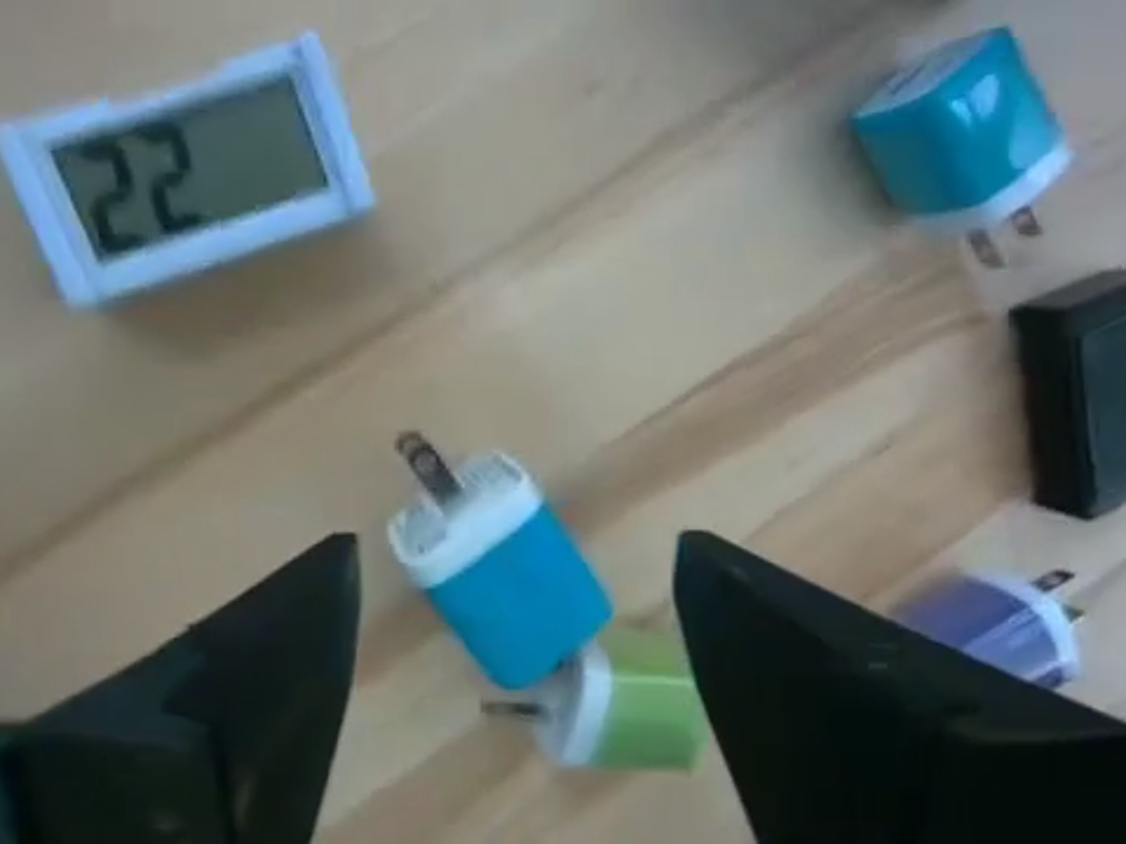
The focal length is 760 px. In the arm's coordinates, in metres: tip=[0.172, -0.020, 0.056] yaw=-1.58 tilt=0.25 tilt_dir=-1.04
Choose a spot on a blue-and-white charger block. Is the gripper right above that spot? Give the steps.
Blue-and-white charger block: at (496, 570)
Spot straight below the gripper: (431, 444)
Offset right in the image ~ 0.009 m
Offset up in the image ~ -0.022 m
Image right, in the arm's axes = (cos(yaw), sin(yaw)) = (cos(-1.58), sin(-1.58)) = (-0.009, -1.000)
Image up, in the arm's axes = (-sin(yaw), cos(yaw)) = (1.000, -0.009)
Move = offset right * image right + offset up * image up = 0.009 * (-0.009, -1.000) + (-0.022) * (1.000, -0.009) = (-0.022, -0.009) m
Goal = tip + move = (0.172, -0.020) + (-0.022, -0.009) = (0.150, -0.029) m
Length of the move = sqrt((-0.022)**2 + (-0.009)**2) = 0.024 m
Lined up (within 0.02 m)? 0.024 >= 0.02, so no
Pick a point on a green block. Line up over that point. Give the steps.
Green block: at (627, 709)
Spot straight below the gripper: (431, 444)
Offset right in the image ~ 0.042 m
Offset up in the image ~ -0.061 m
Image right, in the arm's axes = (cos(yaw), sin(yaw)) = (cos(-1.58), sin(-1.58)) = (-0.009, -1.000)
Image up, in the arm's axes = (-sin(yaw), cos(yaw)) = (1.000, -0.009)
Move = offset right * image right + offset up * image up = 0.042 * (-0.009, -1.000) + (-0.061) * (1.000, -0.009) = (-0.061, -0.041) m
Goal = tip + move = (0.172, -0.020) + (-0.061, -0.041) = (0.111, -0.061) m
Length of the move = sqrt((-0.061)**2 + (-0.041)**2) = 0.073 m
Lined up already (within 0.02 m)? 0.073 >= 0.02, so no
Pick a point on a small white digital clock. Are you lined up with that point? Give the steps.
Small white digital clock: at (186, 162)
Spot straight below the gripper: (431, 444)
Offset right in the image ~ -0.050 m
Offset up in the image ~ 0.061 m
Image right, in the arm's axes = (cos(yaw), sin(yaw)) = (cos(-1.58), sin(-1.58)) = (-0.009, -1.000)
Image up, in the arm's axes = (-sin(yaw), cos(yaw)) = (1.000, -0.009)
Move = offset right * image right + offset up * image up = -0.050 * (-0.009, -1.000) + 0.061 * (1.000, -0.009) = (0.061, 0.049) m
Goal = tip + move = (0.172, -0.020) + (0.061, 0.049) = (0.233, 0.029) m
Length of the move = sqrt(0.061**2 + 0.049**2) = 0.078 m
Lined up (within 0.02 m)? 0.078 >= 0.02, so no
